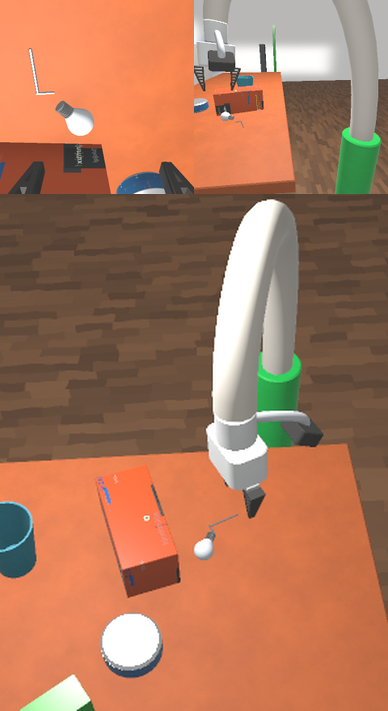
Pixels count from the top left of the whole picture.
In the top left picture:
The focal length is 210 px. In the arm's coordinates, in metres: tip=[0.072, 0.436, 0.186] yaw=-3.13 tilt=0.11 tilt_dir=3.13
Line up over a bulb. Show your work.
Bulb: pixel (76, 118)
Where the gripper would land: (85, 70)
Offset right in the picture ≈ -0.011 m
Offset up in the picture ≈ -0.043 m
Picture right, in the arm's axes = (cos(yaw), sin(yaw)) = (cos(-3.13), sin(-3.13)) = (-1.000, -0.012)
Picture up, in the arm's axes = (-sin(yaw), cos(yaw)) = (0.012, -1.000)
Move = offset right × picture right + offset up × picture up = -0.011 × (-1.000, -0.012) + (-0.043) × (0.012, -1.000) = (0.010, 0.043) m
New position = tip + move = (0.072, 0.436) + (0.010, 0.043) = (0.082, 0.479) m
Length of the move = √(0.010² + 0.043²) = 0.044 m
Lined up before moving (within 0.02 m)? 0.044 ≥ 0.02, so no
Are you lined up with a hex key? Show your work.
Hex key: pixel (35, 75)
Where the gripper would land: (85, 70)
Offset right in the picture ≈ -0.050 m
Offset up in the picture ≈ -0.001 m
Picture right, in the arm's axes = (cos(yaw), sin(yaw)) = (cos(-3.13), sin(-3.13)) = (-1.000, -0.012)
Picture up, in the arm's axes = (-sin(yaw), cos(yaw)) = (0.012, -1.000)
Move = offset right × picture right + offset up × picture up = -0.050 × (-1.000, -0.012) + (-0.001) × (0.012, -1.000) = (0.050, 0.002) m
New position = tip + move = (0.072, 0.436) + (0.050, 0.002) = (0.122, 0.438) m
Length of the move = √(0.050² + 0.002²) = 0.050 m
Lined up (within 0.02 m)? 0.050 ≥ 0.02, so no
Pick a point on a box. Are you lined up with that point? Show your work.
Box: pixel (14, 159)
Where the gripper would land: (85, 70)
Offset right in the picture ≈ -0.083 m
Offset up in the picture ≈ -0.093 m
Picture right, in the arm's axes = (cos(yaw), sin(yaw)) = (cos(-3.13), sin(-3.13)) = (-1.000, -0.012)
Picture up, in the arm's axes = (-sin(yaw), cos(yaw)) = (0.012, -1.000)
Move = offset right × picture right + offset up × picture up = -0.083 × (-1.000, -0.012) + (-0.093) × (0.012, -1.000) = (0.082, 0.094) m
New position = tip + move = (0.072, 0.436) + (0.082, 0.094) = (0.154, 0.530) m
Length of the move = √(0.082² + 0.094²) = 0.125 m
Lined up (within 0.02 m)? 0.125 ≥ 0.02, so no
